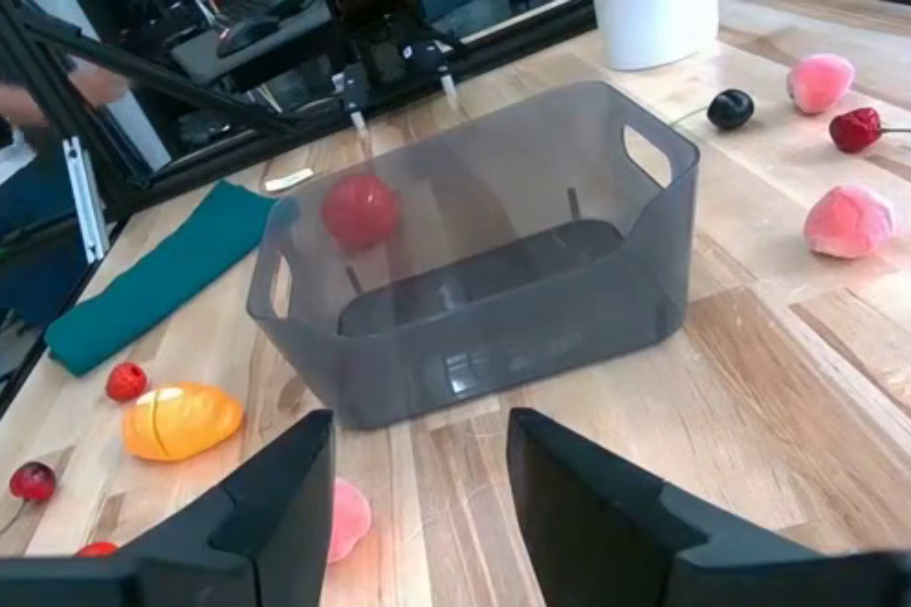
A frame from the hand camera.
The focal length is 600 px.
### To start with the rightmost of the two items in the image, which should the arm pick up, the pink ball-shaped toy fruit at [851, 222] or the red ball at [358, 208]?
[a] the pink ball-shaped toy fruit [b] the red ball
a

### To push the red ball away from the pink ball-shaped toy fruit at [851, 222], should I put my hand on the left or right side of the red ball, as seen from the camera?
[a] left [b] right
b

